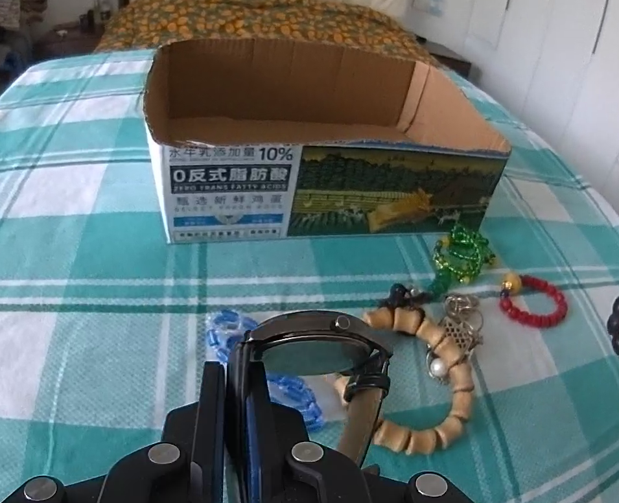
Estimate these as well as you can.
Euclidean distance pixel (535,489) to pixel (288,199) (inches) ... 10
depth at pixel (525,73) (inches) ... 82
nearest to cam (pixel (441,150)|pixel (154,39)) ... pixel (441,150)
pixel (525,73) ↔ pixel (441,150) distance (inches) ... 97
nearest to cam (pixel (535,489)|pixel (288,199)) ... pixel (535,489)
